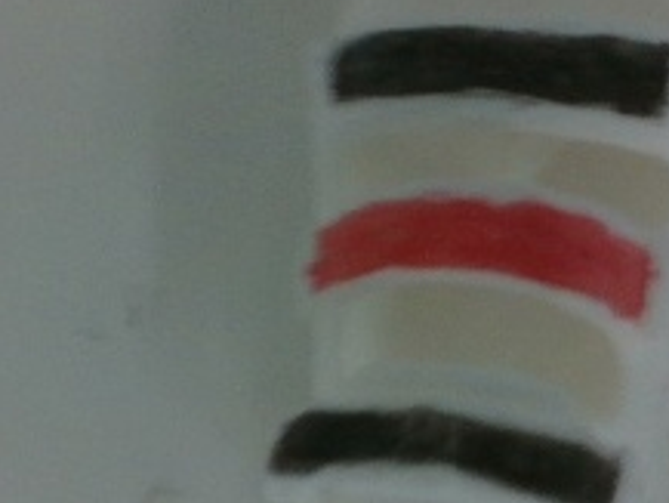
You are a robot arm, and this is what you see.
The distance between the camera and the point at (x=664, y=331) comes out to 0.166 metres.
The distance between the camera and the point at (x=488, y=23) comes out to 0.167 metres.
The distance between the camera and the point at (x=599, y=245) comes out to 0.160 metres.
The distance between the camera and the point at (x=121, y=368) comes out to 0.226 metres.
